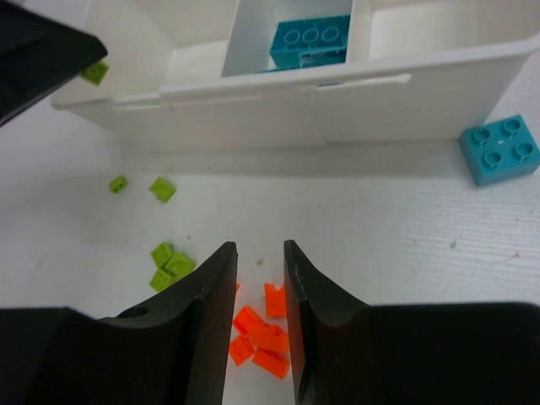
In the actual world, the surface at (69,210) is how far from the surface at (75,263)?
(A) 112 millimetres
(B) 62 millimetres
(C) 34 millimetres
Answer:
B
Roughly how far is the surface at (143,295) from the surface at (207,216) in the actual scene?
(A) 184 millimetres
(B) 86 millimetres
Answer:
B
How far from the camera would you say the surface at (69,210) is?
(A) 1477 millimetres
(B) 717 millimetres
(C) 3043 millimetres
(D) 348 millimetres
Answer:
D
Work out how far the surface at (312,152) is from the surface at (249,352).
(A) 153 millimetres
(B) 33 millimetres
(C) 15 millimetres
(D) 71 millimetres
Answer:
A
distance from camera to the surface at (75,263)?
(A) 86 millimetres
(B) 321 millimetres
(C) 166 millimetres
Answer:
B
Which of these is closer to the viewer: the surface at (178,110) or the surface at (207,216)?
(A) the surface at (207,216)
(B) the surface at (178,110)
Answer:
B
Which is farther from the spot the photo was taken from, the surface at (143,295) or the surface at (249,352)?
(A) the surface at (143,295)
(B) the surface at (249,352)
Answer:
A
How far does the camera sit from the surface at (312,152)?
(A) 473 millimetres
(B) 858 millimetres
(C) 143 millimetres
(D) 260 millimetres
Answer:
D
